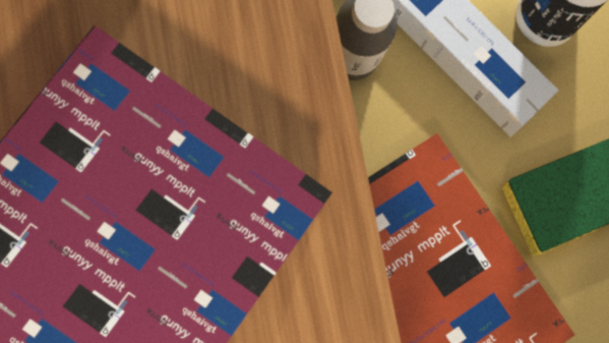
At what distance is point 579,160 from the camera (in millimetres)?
993

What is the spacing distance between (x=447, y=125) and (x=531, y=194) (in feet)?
0.297

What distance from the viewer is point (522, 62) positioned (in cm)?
99.3

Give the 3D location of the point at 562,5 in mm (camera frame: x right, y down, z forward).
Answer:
(202, -130, 958)

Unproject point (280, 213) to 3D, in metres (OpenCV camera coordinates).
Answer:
(-0.012, 0.020, 0.595)

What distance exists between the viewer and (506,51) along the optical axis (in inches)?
39.11

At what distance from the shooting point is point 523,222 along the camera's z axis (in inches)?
38.86

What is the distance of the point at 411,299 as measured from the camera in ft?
3.136

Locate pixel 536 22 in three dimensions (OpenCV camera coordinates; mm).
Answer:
(191, -122, 1009)

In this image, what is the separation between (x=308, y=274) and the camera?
618 millimetres

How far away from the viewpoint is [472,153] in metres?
1.010

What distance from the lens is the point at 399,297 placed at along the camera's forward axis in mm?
955

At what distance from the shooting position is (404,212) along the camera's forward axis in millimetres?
971
